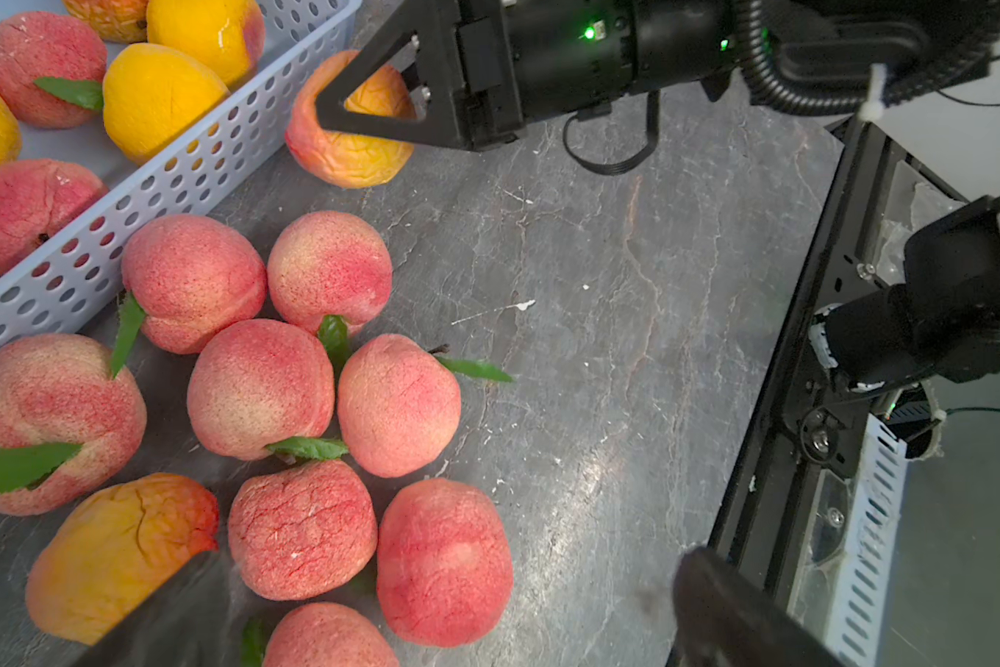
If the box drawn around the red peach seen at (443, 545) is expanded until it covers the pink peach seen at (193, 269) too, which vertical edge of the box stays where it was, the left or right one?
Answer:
right
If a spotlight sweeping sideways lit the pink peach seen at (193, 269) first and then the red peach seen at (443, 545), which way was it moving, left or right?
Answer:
right
